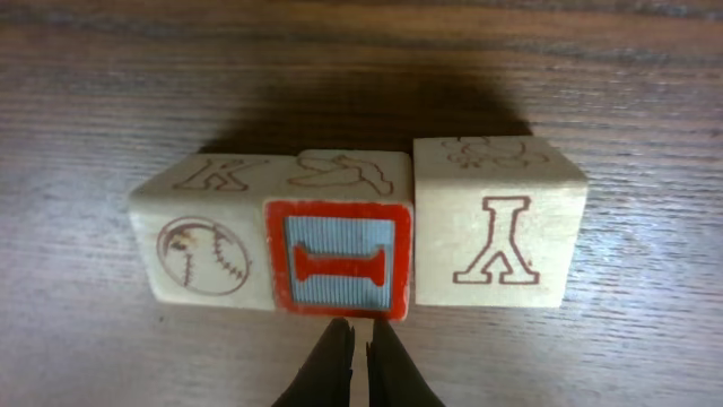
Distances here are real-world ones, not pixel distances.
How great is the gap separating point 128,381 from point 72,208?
3.26 inches

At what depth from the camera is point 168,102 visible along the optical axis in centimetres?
9.7

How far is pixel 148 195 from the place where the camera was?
78mm

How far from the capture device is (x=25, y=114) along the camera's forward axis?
10.3 centimetres

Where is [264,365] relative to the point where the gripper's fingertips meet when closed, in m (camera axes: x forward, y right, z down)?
(0.044, -0.035, 0.027)

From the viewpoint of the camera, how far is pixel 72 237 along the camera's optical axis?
12.2cm

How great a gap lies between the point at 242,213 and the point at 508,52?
0.226ft

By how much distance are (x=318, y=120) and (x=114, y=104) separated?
56mm

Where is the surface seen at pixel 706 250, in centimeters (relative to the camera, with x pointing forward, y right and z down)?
(9.8, 9.4, 1.3)

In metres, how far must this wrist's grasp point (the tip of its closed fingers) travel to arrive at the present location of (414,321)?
0.03

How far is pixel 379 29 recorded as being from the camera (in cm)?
8.4

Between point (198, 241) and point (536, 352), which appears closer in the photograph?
point (198, 241)

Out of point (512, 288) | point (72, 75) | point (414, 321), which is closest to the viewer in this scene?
point (512, 288)

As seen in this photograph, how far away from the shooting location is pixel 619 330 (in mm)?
113

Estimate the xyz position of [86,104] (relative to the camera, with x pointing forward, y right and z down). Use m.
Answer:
(0.100, -0.075, -0.027)

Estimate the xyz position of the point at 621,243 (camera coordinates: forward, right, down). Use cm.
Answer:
(10.0, 7.3, 1.1)

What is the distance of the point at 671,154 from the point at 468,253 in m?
0.06

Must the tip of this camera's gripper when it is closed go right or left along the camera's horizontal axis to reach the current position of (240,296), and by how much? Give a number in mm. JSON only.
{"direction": "left", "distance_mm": 27}

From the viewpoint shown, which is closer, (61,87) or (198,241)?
(198,241)

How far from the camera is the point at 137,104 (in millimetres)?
98

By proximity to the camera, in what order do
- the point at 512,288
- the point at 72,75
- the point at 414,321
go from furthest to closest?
the point at 414,321 > the point at 72,75 > the point at 512,288

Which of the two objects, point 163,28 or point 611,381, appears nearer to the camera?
point 163,28

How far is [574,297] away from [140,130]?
13.5cm

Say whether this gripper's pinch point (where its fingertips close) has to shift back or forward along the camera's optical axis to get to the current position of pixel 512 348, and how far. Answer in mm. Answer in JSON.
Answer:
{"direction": "forward", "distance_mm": 27}

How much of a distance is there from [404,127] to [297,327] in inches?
3.11

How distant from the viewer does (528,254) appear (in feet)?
0.23

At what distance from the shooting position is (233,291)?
0.274 ft
